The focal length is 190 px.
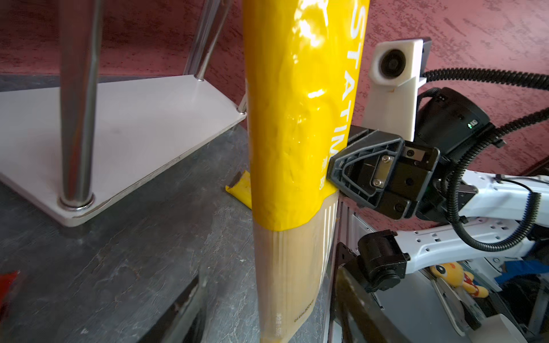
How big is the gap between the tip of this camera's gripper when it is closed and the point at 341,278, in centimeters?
3.3

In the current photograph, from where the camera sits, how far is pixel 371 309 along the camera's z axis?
68mm

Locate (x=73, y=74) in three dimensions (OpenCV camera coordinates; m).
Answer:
(-0.144, -0.065, 0.139)

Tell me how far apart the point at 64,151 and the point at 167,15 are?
0.55m

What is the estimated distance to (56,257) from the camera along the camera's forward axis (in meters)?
0.23

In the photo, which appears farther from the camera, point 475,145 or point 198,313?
point 475,145

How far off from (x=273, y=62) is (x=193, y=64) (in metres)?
0.77

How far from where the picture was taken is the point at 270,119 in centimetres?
9.4

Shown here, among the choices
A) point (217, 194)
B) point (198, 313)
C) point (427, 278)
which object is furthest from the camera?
point (427, 278)

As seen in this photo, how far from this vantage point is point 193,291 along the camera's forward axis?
7.9cm

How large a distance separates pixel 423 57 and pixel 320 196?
0.14 m

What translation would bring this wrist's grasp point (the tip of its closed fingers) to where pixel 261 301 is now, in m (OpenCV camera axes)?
(-0.008, 0.045, 0.057)

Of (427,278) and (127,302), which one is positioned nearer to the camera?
(127,302)

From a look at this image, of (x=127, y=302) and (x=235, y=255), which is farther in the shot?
(x=235, y=255)

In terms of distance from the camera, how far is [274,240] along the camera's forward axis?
12.5cm

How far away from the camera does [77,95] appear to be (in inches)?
5.74

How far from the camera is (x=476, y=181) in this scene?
0.920 feet

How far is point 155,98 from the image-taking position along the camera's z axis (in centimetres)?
41.8

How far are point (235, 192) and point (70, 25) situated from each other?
0.34 metres

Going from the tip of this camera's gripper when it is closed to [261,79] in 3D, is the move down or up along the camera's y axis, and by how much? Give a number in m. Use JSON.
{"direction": "up", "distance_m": 0.089}

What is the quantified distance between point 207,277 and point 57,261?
0.18 m

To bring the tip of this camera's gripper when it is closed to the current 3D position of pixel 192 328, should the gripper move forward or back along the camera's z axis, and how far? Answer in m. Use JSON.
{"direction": "back", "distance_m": 0.017}

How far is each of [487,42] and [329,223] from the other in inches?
25.02

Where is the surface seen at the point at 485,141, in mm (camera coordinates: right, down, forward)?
(226, -29, 204)

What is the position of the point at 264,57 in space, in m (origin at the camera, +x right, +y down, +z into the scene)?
(-0.003, -0.045, 0.083)

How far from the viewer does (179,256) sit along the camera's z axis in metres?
0.30

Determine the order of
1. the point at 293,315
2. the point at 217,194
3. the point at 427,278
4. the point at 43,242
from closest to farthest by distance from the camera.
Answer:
1. the point at 293,315
2. the point at 43,242
3. the point at 217,194
4. the point at 427,278
